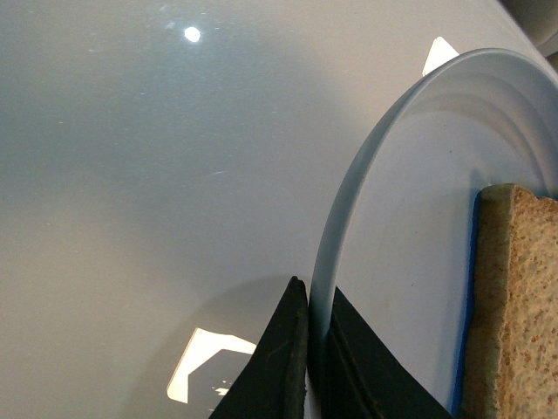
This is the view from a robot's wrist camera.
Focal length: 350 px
- Estimate depth: the surface at (x=407, y=215).
- 13.3 cm
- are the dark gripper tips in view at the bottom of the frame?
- yes, they're in view
- Depth to the surface at (x=248, y=27), please.
- 29.1 cm
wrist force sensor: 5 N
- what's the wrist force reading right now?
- 5 N
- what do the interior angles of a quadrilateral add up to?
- They add up to 360 degrees.
- Checking: how far is the surface at (x=133, y=35) from my camera right now?
- 24.7 cm
- Along the viewing direction, how far away is the plate seen at (x=410, y=227)?
- 13.4 cm
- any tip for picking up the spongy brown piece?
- Grip it gently by its sides so it doesn't get squashed or torn.
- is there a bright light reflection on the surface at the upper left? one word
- Yes
